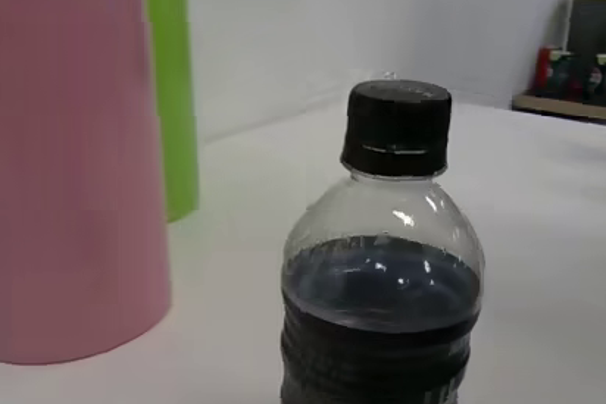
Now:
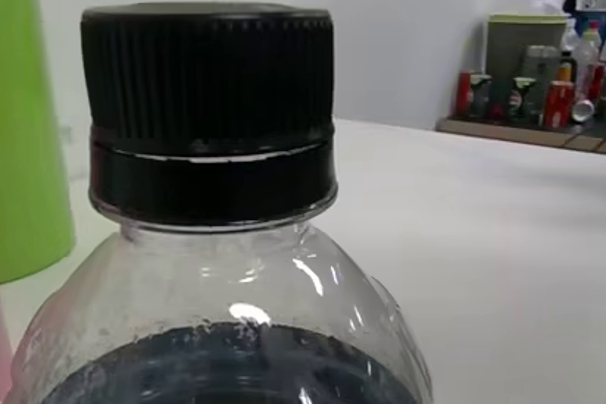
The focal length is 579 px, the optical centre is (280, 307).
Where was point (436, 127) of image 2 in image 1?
[512, 103]
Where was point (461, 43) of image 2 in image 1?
[543, 18]
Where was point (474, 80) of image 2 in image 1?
[554, 56]
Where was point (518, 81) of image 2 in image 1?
[600, 58]
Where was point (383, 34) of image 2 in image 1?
[465, 12]
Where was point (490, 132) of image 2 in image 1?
[567, 109]
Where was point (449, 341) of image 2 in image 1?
[505, 288]
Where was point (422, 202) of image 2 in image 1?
[492, 175]
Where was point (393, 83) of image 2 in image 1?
[472, 59]
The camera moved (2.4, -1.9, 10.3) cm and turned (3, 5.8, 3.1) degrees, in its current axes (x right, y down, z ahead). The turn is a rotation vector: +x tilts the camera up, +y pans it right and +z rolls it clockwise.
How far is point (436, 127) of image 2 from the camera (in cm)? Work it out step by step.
Same point in image 1: (512, 103)
Lens distortion: small
Without the rotation = (512, 103) rotated by (-3, -5.8, -3.1) degrees = (433, 133)
Shift in y = 133 - 127 = 6 px, too small to triangulate
Depth by eye ≈ 146.3 cm
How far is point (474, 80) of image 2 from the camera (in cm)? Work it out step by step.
Same point in image 1: (554, 56)
Lens distortion: small
Without the rotation = (554, 56) rotated by (-3, -5.8, -3.1) degrees = (468, 88)
Shift in y = 88 - 80 = 8 px, too small to triangulate
Depth by eye ≈ 146.1 cm
